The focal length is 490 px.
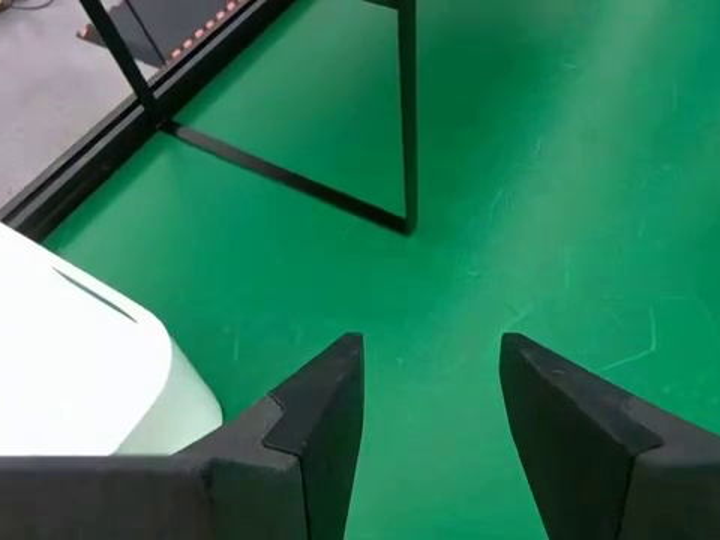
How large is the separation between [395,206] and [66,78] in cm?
207.8

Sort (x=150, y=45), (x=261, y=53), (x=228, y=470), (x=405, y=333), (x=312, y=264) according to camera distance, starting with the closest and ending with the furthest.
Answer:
(x=228, y=470) < (x=405, y=333) < (x=312, y=264) < (x=261, y=53) < (x=150, y=45)

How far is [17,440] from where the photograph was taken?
9.36 inches

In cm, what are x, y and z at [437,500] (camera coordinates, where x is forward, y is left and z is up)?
(20.8, -3.4, -10.0)

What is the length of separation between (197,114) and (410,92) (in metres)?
0.208

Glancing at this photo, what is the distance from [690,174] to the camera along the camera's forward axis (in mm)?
280

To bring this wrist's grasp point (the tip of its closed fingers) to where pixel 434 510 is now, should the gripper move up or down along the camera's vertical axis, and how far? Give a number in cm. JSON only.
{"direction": "down", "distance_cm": 8.4}

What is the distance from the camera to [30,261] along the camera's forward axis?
0.690 ft

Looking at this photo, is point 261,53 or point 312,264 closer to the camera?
point 312,264

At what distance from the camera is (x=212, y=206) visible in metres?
0.307

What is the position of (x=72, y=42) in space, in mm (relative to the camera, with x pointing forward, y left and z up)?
(2013, 1152, 913)

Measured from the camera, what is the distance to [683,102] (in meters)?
0.310

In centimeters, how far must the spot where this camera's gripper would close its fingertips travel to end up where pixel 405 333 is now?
14.1

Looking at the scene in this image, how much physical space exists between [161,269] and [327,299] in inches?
3.99

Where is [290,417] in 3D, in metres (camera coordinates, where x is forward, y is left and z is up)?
(0.068, 0.010, -0.020)

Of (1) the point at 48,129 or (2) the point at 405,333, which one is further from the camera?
(1) the point at 48,129

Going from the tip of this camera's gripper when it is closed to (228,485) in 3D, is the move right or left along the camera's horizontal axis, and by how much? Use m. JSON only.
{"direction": "left", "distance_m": 0.027}

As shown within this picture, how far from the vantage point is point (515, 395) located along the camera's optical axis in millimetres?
93

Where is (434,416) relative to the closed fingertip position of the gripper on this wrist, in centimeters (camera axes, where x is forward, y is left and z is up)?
(11.7, -1.9, -4.9)

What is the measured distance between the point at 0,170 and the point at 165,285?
70.69 inches

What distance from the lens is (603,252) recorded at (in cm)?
25.9

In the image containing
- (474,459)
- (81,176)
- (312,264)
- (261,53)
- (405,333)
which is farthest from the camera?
(261,53)

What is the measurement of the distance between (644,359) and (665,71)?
0.726ft

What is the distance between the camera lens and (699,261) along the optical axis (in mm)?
250

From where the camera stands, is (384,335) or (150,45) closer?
(384,335)

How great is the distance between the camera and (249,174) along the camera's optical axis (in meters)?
0.317

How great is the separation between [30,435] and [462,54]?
0.354m
